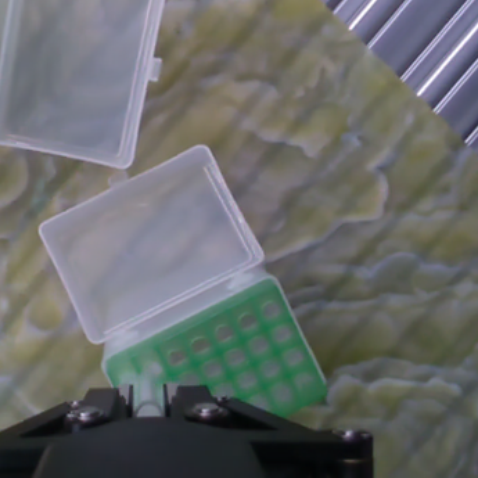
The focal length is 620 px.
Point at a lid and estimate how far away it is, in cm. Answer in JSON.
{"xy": [79, 63], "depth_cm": 49.2}
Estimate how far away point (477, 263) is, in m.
0.551
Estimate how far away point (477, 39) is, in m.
0.522
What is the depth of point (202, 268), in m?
0.529
